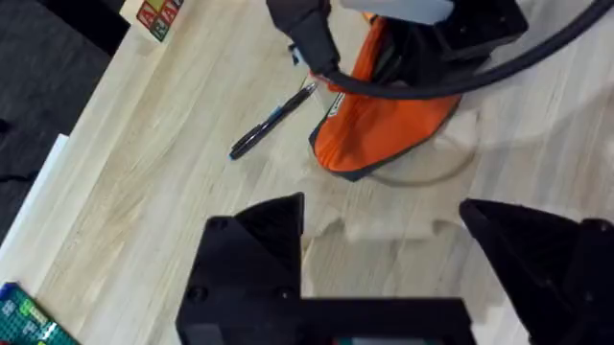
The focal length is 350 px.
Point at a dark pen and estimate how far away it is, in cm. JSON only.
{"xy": [273, 121], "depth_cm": 43.8}
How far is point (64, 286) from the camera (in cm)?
45.6
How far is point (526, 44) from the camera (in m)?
0.396
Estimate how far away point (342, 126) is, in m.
0.335
